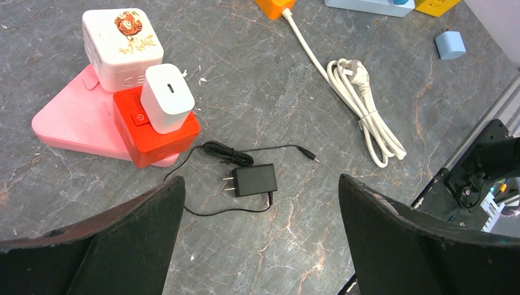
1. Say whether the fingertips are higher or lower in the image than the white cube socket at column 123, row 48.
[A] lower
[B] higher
A
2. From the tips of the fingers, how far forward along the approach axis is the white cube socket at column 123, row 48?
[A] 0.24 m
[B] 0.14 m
B
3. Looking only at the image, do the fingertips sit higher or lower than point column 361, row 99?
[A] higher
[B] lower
B
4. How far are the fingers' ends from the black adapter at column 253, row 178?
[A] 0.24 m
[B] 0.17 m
B
